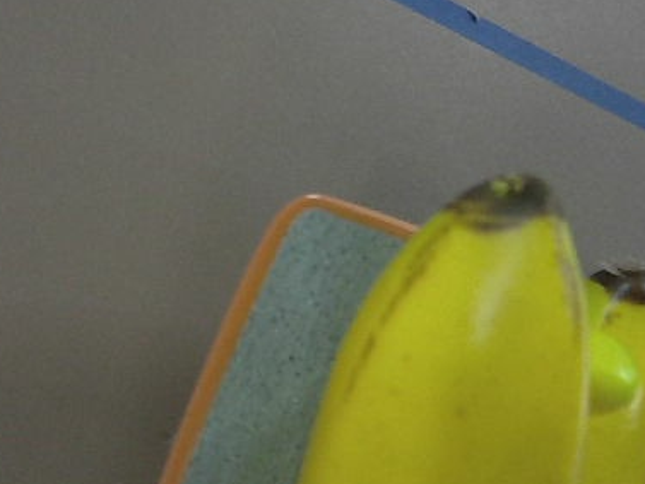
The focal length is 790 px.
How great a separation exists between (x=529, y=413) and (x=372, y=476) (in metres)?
0.033

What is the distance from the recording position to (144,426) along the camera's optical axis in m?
0.229

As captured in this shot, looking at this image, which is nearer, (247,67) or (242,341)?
(242,341)

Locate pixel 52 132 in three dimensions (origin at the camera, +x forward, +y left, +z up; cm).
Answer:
(22.1, 7.6, 3.1)

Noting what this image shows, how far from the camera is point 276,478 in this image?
0.623 feet

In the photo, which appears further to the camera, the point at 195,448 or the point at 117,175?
the point at 117,175

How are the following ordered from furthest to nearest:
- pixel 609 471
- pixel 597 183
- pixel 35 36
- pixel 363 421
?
pixel 597 183
pixel 35 36
pixel 609 471
pixel 363 421

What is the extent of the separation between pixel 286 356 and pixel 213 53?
0.343 feet

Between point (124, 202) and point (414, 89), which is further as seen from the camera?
point (414, 89)

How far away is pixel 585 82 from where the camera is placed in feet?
0.995

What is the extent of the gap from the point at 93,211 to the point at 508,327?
125 mm

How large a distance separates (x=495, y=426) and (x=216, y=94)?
13.6 cm

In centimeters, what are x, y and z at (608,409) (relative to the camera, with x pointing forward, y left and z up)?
(18.4, -6.5, -3.8)

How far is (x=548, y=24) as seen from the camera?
29.7 cm

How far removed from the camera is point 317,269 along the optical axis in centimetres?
18.5

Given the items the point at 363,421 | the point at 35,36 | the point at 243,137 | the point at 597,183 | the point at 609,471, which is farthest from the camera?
the point at 597,183

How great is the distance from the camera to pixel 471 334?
0.156 meters

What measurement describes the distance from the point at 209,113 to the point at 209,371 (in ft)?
0.314

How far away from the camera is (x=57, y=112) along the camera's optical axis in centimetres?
22.2

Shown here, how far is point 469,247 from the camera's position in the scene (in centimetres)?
16.4

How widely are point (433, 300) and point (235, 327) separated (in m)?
0.044

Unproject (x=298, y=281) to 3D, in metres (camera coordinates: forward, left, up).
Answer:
(0.182, 0.006, -0.009)

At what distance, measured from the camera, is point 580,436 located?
0.163 meters
